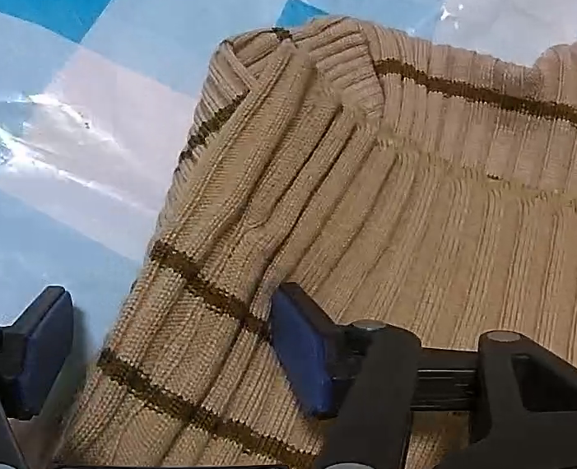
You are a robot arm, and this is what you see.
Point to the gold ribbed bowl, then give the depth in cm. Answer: no gold ribbed bowl in this image
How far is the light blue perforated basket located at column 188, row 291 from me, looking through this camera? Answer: not in frame
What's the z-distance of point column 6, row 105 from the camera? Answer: 17.8 cm
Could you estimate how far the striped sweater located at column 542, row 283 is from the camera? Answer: 16.5 cm
